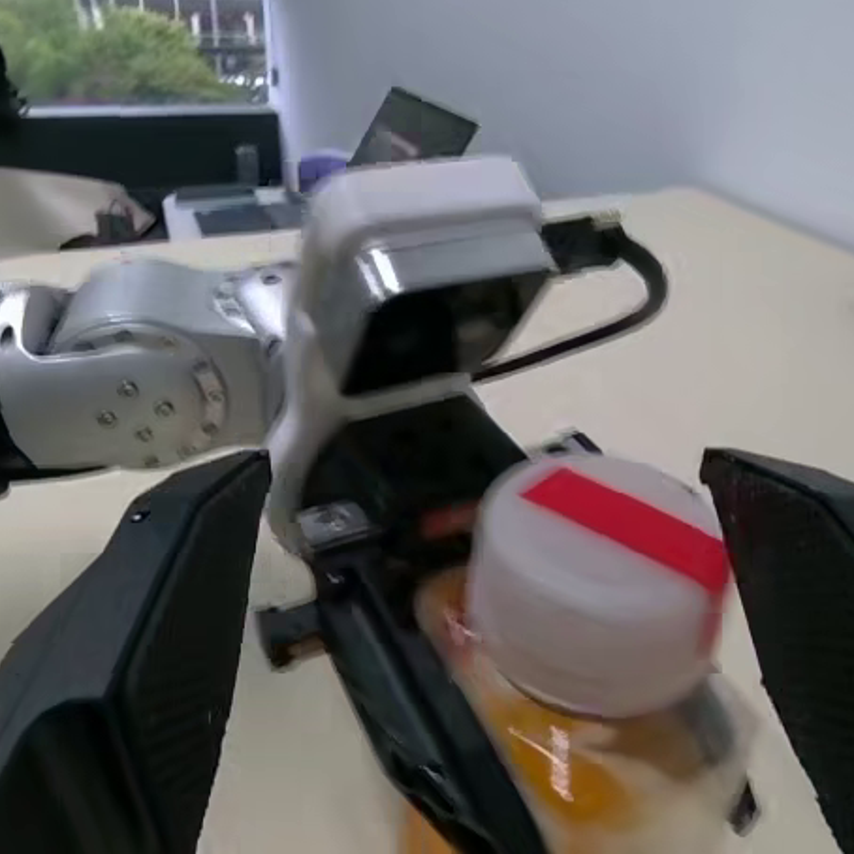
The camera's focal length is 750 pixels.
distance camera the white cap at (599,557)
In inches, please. Approximately 4.2 inches.
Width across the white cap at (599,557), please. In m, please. Maybe 0.036 meters.
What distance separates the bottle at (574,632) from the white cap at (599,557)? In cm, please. It's about 1.1 centimeters.
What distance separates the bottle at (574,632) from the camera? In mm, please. It's about 103 millimeters away.
